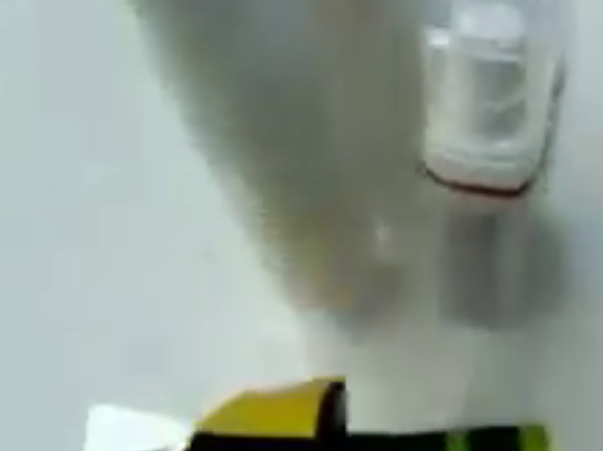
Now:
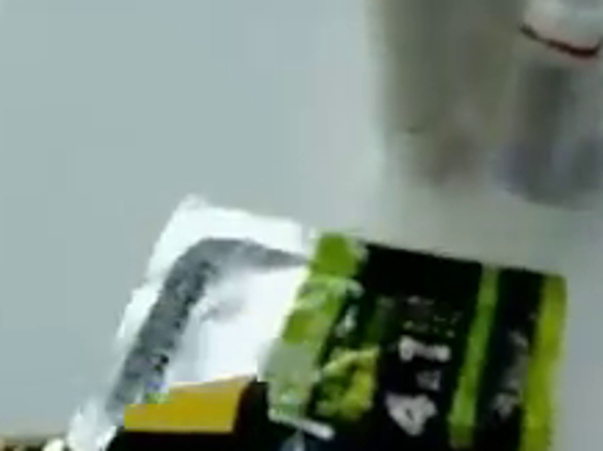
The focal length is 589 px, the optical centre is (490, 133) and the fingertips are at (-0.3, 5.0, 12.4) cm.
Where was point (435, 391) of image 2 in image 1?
out of view
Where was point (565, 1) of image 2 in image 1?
[475, 133]
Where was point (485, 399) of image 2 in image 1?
out of view
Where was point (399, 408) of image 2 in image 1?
out of view
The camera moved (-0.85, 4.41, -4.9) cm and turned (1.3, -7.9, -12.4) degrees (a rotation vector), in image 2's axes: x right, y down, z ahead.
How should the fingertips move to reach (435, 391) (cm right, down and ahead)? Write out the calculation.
Same point in image 1: out of view, so can't triangulate
Depth ≈ 18.0 cm
Right of the camera ≈ -1.8 cm
Down from the camera ≈ 8.5 cm
Offset = (right, down, depth) − fingertips = (-1.8, 8.5, 18.0) − (-0.3, 5.0, 12.4) = (-1.5, 3.5, 5.6) cm
Between the fingers? no
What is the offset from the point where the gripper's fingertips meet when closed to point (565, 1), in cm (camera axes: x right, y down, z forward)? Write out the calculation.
Same point in image 1: (475, 133)
Lens distortion: small
Corrected for the turn = (475, 133) rotated by (-1.3, 7.9, 12.4) degrees = (555, 152)
Shift in y = 152 − 1 = 151 px
Pixels from centre = 152 − 133 = 19 px
Depth = (focal length × move down − pixels from centre × move ahead) / shift = (589 × 4.41 − 19 × (-4.9)) / 151 = (2597.49 − (-93.1)) / 151 = 2690.59 / 151 = 17.8 cm
Right of the camera = (x − centre x) × depth / focal length = (565 − 490) × 17.8 / 589 = 2.3 cm
Down from the camera = (y − centre y) × depth / focal length = (1 − 133) × 17.8 / 589 = -4.0 cm
Offset = (right, down, depth) − fingertips = (2.3, -4.0, 17.8) − (-0.3, 5.0, 12.4) = (2.6, -9.0, 5.4) cm
Between the fingers? no
